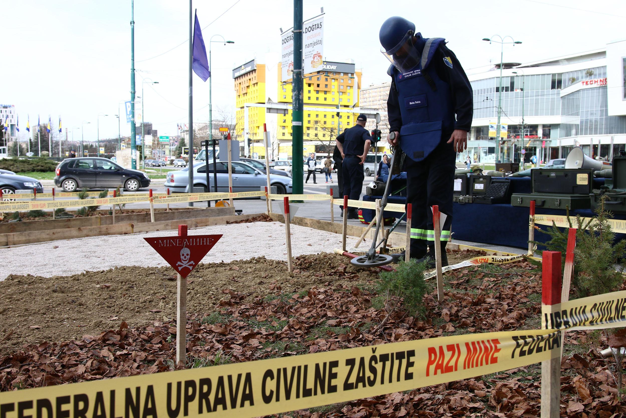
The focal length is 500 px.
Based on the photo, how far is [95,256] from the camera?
23.6ft

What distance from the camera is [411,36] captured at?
191 inches

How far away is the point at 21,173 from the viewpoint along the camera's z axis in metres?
37.2

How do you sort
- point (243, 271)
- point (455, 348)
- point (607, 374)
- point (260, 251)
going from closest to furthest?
point (455, 348)
point (607, 374)
point (243, 271)
point (260, 251)

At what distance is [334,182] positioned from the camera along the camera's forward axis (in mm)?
37344

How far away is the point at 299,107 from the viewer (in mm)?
15211

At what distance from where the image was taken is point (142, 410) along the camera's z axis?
143 cm

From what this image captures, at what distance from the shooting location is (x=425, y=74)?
490 centimetres

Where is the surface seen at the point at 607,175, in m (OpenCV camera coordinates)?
(4.32, -0.48, 7.32)

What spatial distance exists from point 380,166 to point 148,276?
8881 millimetres

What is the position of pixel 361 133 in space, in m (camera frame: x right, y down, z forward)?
(0.99, -1.53, 10.08)

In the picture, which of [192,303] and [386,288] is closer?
[386,288]

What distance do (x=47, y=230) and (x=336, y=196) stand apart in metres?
7.48

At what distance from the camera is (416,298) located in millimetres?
3746

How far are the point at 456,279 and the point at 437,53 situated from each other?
2258mm

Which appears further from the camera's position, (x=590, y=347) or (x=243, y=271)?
(x=243, y=271)

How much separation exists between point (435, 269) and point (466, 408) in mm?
2560

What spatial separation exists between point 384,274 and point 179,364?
1.71 meters

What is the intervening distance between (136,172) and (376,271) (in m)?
20.6

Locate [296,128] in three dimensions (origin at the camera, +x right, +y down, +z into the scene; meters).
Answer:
(-0.52, -2.51, 15.52)

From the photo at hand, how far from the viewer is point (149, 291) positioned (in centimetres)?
503

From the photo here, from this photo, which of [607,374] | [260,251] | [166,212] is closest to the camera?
[607,374]

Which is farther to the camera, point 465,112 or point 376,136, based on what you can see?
point 376,136
